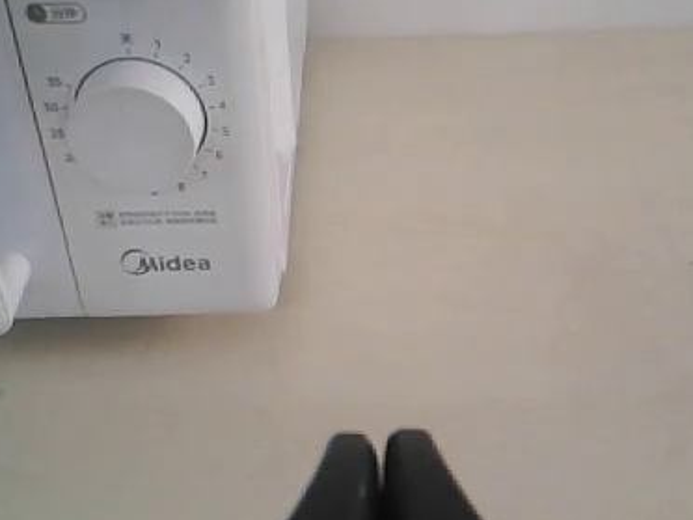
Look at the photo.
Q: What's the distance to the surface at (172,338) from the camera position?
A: 403 mm.
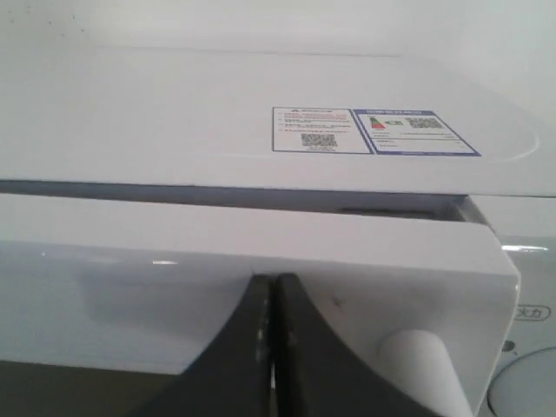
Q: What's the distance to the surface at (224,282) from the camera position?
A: 121 mm.
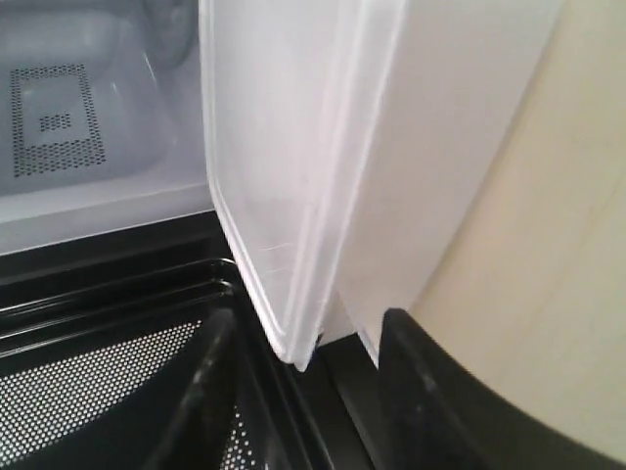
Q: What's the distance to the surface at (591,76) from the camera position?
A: 126 mm.
